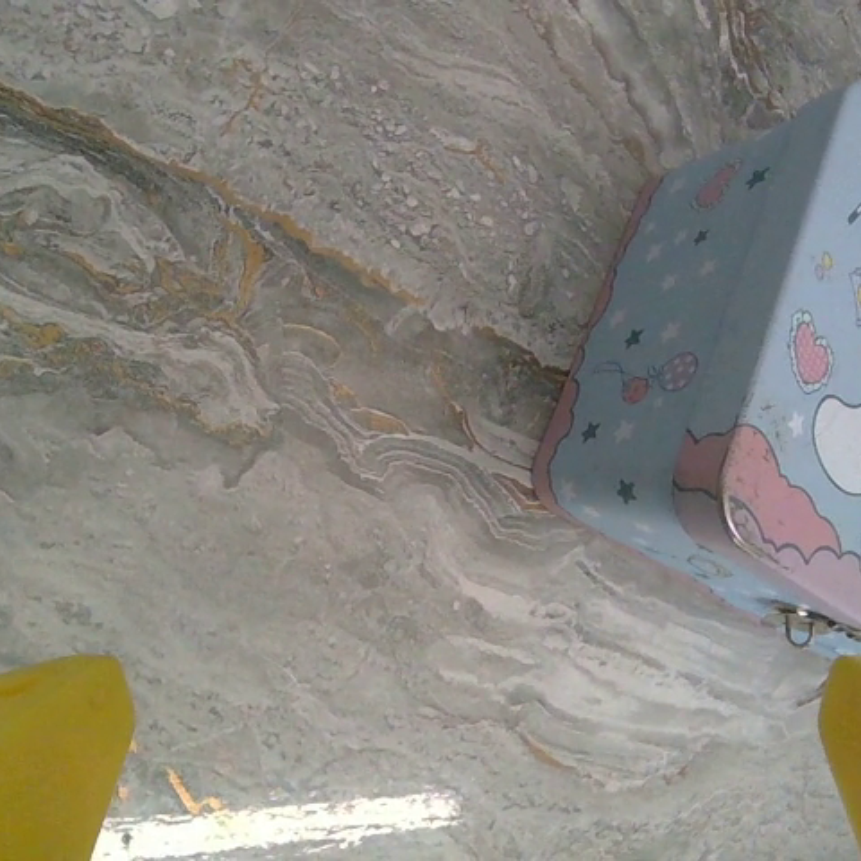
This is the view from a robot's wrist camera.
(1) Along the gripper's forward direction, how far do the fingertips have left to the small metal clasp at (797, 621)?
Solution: Roughly 3.8 in.
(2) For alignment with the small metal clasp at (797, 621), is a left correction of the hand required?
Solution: No
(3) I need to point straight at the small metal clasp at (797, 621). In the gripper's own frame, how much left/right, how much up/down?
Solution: Right: 3.9 in, then down: 2.8 in.
